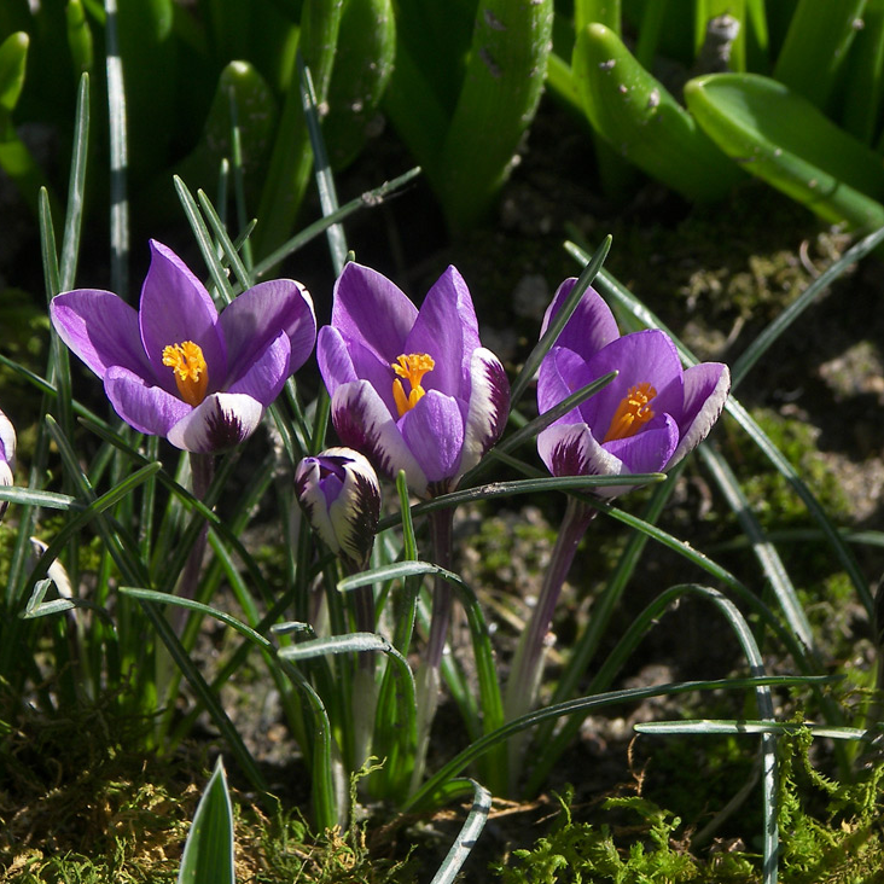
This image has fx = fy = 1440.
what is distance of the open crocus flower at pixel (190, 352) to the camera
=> 266 millimetres
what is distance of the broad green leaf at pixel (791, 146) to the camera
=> 359 millimetres
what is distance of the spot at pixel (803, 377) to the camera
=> 386 millimetres
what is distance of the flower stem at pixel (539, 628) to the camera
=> 299 millimetres
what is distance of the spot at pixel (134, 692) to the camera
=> 312 millimetres
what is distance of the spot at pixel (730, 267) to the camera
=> 389 millimetres
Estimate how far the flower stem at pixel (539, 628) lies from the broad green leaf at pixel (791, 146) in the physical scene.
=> 145 millimetres
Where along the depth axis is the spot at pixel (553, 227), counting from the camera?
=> 407 millimetres
